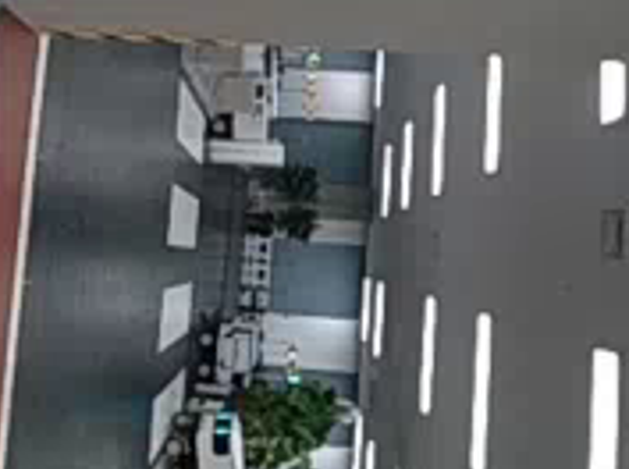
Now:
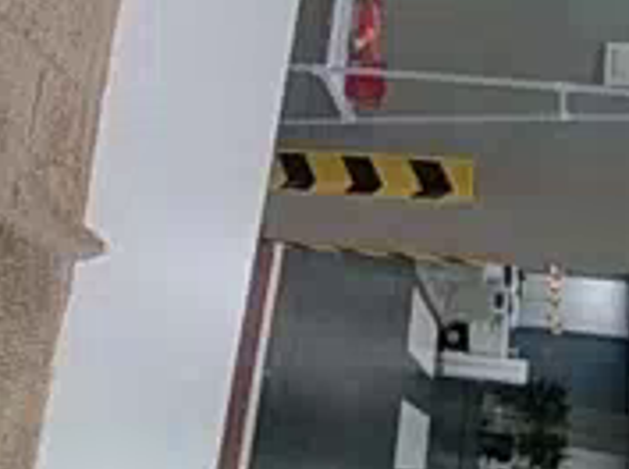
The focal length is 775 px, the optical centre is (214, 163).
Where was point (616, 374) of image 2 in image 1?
[360, 154]
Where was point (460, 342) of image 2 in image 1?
[225, 131]
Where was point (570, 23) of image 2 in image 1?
out of view
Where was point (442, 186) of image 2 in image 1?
out of view
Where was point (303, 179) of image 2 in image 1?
out of view
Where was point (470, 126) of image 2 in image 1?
out of view
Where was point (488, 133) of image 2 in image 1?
out of view
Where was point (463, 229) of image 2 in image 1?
[211, 10]
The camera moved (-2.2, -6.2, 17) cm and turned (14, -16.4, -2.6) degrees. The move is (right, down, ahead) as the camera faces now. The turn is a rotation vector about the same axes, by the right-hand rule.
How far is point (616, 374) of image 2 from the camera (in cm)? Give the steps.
Same point in image 1: (360, 154)
Lens distortion: small
Corrected for the turn = (360, 154) rotated by (-14, 16.4, 2.6) degrees = (616, 371)
Parallax in y = 371 - 374 = -3 px, too small to triangulate
Depth by eye ~ 1216.8 cm
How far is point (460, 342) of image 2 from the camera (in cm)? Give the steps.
Same point in image 1: (225, 131)
Lens distortion: small
Corrected for the turn = (225, 131) rotated by (-14, 16.4, 2.6) degrees = (455, 333)
Parallax in y = 333 - 342 = -9 px, too small to triangulate
Depth by eye ~ 862.9 cm
